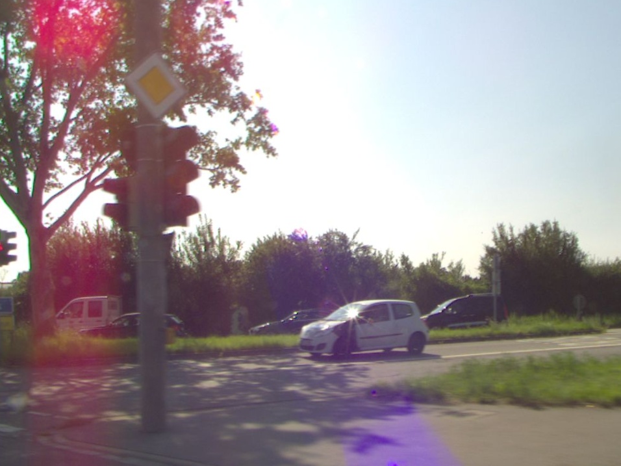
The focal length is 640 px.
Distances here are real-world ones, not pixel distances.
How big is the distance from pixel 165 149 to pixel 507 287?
3634cm

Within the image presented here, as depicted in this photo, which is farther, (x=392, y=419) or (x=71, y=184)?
(x=71, y=184)

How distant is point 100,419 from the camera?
8.54 m

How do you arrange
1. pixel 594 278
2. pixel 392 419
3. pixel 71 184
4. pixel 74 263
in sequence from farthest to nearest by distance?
1. pixel 594 278
2. pixel 74 263
3. pixel 71 184
4. pixel 392 419

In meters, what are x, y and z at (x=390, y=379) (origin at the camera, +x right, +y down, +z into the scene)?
(1.60, 2.81, 12.49)

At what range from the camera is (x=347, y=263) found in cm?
3698

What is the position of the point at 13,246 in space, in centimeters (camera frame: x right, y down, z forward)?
(-727, 36, 1608)

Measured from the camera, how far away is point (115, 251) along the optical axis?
3551cm

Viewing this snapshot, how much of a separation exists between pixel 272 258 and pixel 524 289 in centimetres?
1699

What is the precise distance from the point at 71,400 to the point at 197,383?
254 cm

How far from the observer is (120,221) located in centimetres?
763

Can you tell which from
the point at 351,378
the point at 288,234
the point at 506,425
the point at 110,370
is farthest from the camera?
the point at 288,234

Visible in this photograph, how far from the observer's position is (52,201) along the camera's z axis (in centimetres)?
2184

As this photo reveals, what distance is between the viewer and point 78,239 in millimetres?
35046

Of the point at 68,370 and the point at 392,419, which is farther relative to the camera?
the point at 68,370

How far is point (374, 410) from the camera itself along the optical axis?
8.86 m

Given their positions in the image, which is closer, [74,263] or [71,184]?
[71,184]

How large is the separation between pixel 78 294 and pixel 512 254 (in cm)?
2639

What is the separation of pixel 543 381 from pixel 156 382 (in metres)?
6.02

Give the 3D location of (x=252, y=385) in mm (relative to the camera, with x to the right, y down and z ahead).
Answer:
(-1066, 2689, 11559)

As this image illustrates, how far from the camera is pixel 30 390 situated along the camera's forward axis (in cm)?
1126

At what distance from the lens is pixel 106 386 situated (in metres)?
11.6

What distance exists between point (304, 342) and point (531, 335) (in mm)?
10461
